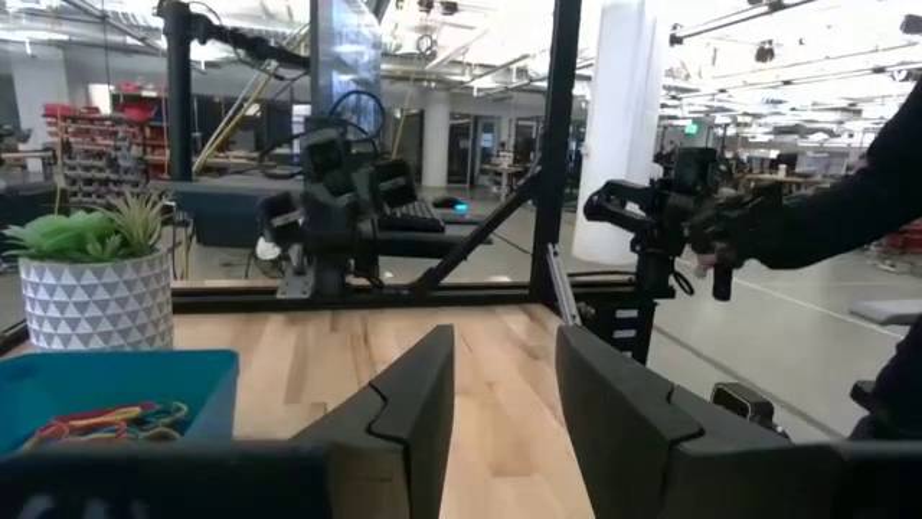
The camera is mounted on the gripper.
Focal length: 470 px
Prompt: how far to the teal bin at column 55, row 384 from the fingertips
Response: From the fingertips, the distance to the teal bin at column 55, row 384 comes to 15.8 inches.

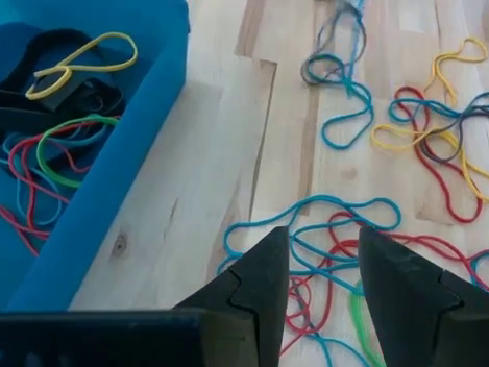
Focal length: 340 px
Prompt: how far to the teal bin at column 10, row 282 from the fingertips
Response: From the fingertips, the distance to the teal bin at column 10, row 282 comes to 8.4 inches.

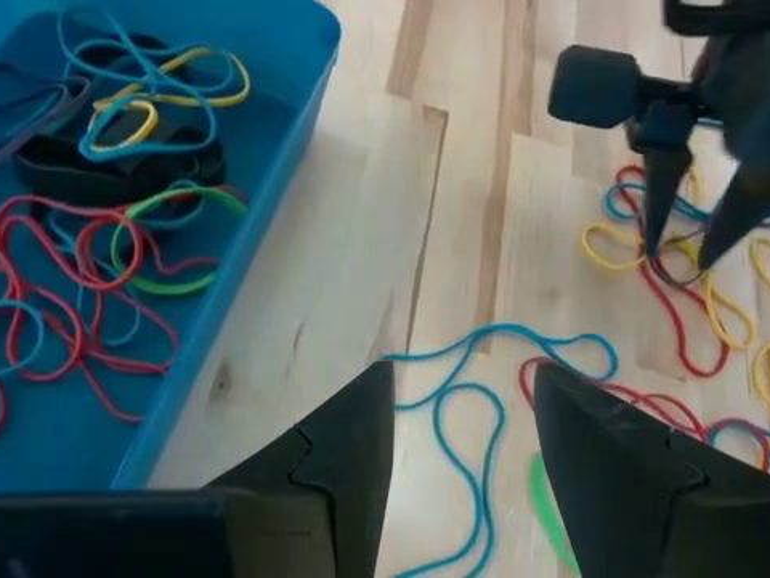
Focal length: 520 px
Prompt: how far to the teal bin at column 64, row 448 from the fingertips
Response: From the fingertips, the distance to the teal bin at column 64, row 448 comes to 7.6 inches.

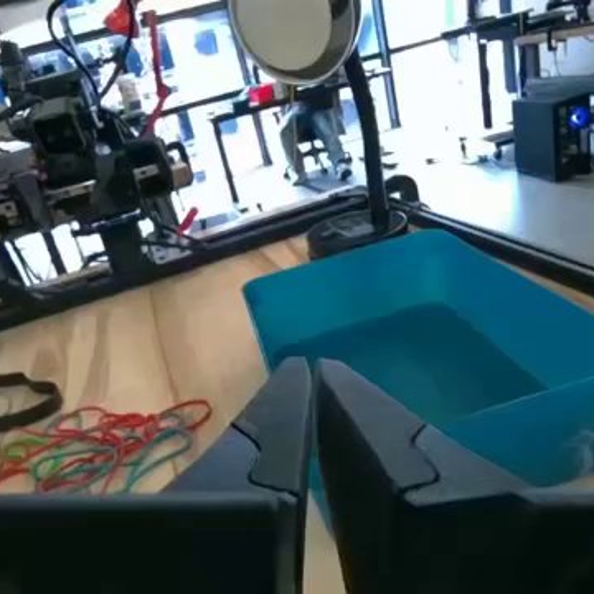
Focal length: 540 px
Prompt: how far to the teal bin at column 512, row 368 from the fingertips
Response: From the fingertips, the distance to the teal bin at column 512, row 368 comes to 12.5 inches.

